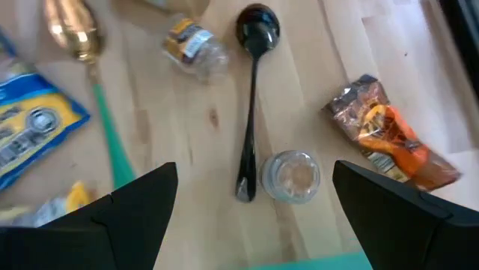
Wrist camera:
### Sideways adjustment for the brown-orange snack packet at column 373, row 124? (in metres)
About 0.117 metres right.

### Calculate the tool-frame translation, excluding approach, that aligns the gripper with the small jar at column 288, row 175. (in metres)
The gripper should go 0.025 metres right and 0.034 metres down.

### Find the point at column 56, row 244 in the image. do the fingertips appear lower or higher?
The fingertips are higher in the image.

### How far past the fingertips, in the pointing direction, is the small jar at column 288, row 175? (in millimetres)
Roughly 56 millimetres.

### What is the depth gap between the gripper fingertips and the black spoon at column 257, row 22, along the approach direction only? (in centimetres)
Looks like 16.8 centimetres.

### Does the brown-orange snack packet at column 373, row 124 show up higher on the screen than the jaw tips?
Yes.

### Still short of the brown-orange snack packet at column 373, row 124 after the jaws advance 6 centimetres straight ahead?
yes

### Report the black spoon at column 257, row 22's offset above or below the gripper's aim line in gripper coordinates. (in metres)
Go 0.073 metres up.

